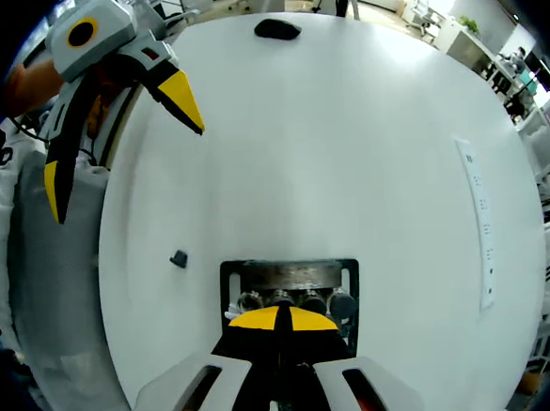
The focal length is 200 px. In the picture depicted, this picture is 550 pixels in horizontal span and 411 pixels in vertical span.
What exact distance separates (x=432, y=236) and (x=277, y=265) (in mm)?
200

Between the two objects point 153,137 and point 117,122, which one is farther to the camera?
point 117,122

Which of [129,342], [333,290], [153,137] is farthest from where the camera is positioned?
[153,137]

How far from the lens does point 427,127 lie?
23.9 cm

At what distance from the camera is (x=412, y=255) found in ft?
0.616

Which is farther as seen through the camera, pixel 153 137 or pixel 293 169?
pixel 153 137

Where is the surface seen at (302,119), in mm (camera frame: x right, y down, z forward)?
(35, -111, 238)

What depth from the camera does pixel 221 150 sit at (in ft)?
0.751

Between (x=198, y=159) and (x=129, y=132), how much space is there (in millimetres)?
163

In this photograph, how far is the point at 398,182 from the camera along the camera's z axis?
0.213m

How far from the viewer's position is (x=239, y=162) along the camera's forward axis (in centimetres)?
22.3

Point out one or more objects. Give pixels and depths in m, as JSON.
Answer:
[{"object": "vise", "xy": [290, 272], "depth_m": 0.148}]

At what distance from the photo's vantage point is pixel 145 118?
255 millimetres

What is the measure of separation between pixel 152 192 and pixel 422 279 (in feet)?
1.144

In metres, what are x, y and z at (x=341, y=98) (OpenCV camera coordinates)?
(0.097, -0.159, 0.250)

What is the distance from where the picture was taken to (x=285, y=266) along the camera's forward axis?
0.150 m

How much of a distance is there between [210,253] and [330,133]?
0.199m

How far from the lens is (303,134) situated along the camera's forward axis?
0.761ft
